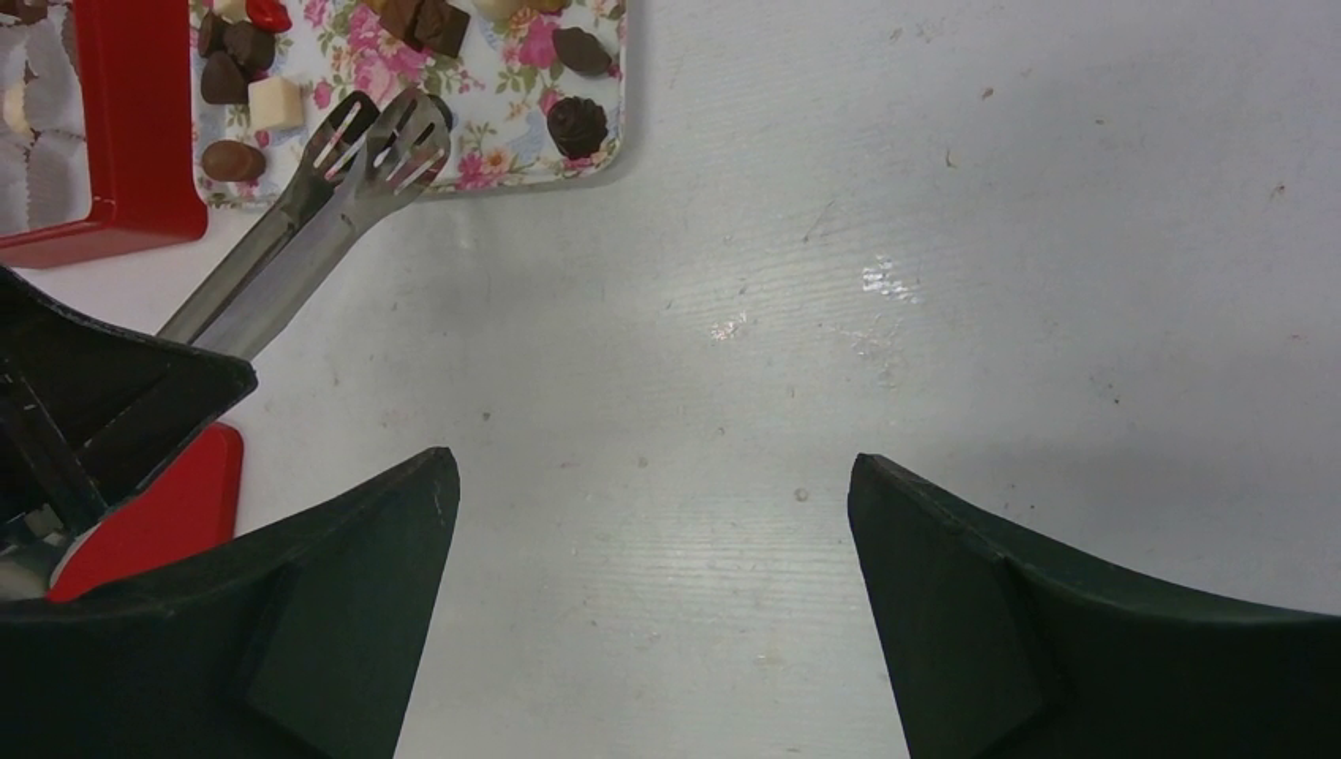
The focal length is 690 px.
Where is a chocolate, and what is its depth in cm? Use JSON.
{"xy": [579, 127], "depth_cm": 32.5}
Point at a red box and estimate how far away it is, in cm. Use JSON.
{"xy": [132, 32], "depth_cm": 40.4}
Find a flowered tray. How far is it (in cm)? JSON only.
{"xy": [500, 86], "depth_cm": 35.5}
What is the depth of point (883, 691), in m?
0.30
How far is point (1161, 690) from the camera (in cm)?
5.6
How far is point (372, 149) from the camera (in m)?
0.32
